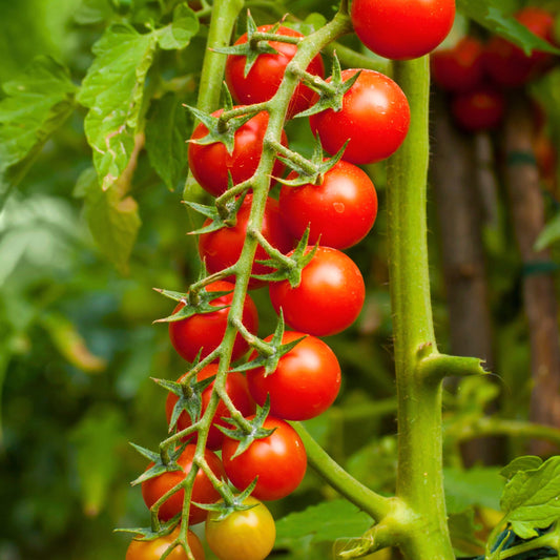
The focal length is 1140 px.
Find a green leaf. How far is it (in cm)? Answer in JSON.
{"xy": [116, 98], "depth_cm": 39.5}
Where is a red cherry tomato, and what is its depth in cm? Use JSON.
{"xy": [332, 207], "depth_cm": 33.2}
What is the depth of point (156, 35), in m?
0.408
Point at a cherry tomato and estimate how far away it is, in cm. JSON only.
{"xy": [270, 74], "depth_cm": 35.0}
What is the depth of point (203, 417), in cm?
30.9
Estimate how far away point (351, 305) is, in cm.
33.6
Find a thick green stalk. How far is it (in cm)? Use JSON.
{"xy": [417, 330], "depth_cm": 36.8}
